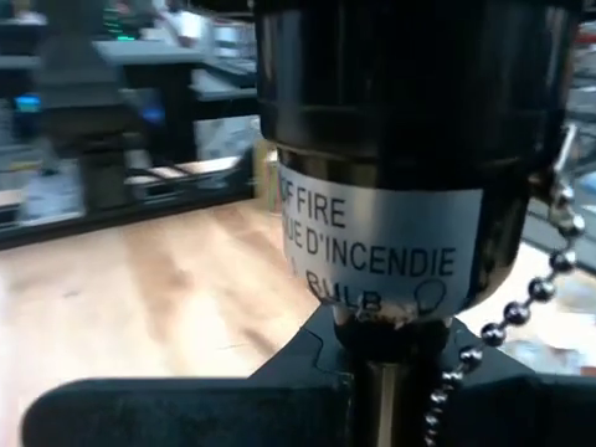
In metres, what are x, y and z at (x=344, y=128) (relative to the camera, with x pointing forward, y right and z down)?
(0.054, 0.006, -0.013)

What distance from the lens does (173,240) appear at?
36.2 centimetres

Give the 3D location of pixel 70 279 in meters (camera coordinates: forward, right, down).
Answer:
(0.318, -0.169, 0.042)

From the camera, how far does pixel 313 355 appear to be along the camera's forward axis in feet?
0.21

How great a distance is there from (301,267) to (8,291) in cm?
32.2

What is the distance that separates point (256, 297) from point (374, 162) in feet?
0.85

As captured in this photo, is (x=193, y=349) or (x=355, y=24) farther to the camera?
(x=193, y=349)

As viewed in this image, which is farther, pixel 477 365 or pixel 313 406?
pixel 477 365

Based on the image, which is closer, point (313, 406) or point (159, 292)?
point (313, 406)

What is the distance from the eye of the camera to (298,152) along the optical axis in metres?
0.06

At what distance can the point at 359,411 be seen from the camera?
0.07 metres

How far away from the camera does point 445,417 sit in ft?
0.19

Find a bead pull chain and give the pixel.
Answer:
(535, 292)

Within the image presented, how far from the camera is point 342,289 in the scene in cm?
6.2

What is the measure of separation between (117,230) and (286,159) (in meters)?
0.35

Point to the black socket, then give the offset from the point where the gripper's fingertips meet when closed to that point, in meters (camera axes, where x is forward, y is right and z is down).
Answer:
[381,137], offset (-0.055, -0.011, -0.031)

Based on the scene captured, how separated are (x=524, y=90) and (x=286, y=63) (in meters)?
0.03

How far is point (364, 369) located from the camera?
0.06 meters

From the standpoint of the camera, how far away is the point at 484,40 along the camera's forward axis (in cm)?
4.7
